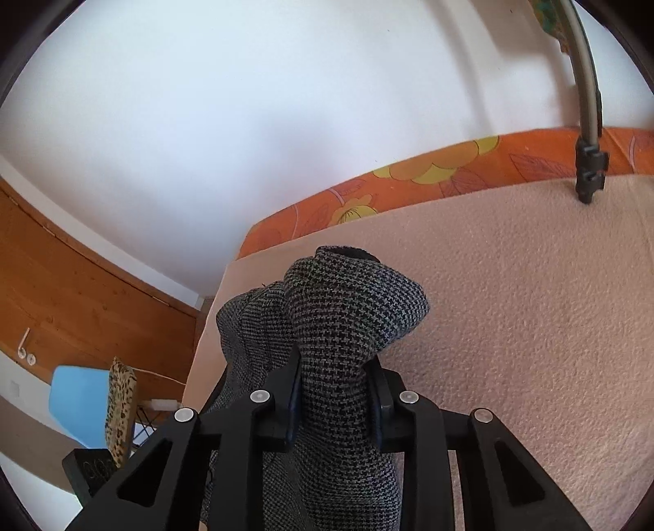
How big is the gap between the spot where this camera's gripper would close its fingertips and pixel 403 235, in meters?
0.12

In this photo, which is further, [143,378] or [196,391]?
[143,378]

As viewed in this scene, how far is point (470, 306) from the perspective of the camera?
0.14 m

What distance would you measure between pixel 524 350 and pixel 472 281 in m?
0.06

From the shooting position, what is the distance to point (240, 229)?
517mm

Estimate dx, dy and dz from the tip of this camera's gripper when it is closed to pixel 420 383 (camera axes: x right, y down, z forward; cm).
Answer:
(5.4, 2.5, 0.8)

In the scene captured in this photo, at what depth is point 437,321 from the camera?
0.490ft

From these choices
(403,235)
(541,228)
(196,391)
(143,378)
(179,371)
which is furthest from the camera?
(179,371)

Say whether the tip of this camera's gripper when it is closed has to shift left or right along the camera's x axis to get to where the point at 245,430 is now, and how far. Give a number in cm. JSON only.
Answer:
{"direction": "left", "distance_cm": 2.5}

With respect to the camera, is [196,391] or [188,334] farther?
[188,334]

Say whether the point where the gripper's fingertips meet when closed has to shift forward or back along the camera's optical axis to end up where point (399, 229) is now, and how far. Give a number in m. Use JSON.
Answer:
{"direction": "forward", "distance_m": 0.077}

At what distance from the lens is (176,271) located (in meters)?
1.11

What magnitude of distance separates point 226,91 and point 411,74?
7.64 inches

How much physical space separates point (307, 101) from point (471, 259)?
0.21 meters

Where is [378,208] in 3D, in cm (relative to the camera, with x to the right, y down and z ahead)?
(4.9, -7.4, 24.3)

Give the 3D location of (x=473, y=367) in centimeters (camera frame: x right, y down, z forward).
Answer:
(8.1, 4.8, 12.0)

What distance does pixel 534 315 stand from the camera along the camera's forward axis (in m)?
0.11

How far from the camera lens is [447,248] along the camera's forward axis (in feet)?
0.55

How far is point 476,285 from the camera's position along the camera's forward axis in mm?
140

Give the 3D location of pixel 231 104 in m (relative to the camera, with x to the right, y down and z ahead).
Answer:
(-0.111, -0.203, 0.221)

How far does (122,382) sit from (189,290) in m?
1.04

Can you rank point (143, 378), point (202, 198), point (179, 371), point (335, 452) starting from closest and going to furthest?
1. point (335, 452)
2. point (202, 198)
3. point (143, 378)
4. point (179, 371)

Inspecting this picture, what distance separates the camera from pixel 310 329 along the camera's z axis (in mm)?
96

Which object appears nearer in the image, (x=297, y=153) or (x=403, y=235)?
(x=403, y=235)

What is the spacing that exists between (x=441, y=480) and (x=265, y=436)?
0.05 metres

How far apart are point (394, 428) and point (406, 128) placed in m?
0.25

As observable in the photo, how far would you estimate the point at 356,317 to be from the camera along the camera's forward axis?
0.304 feet
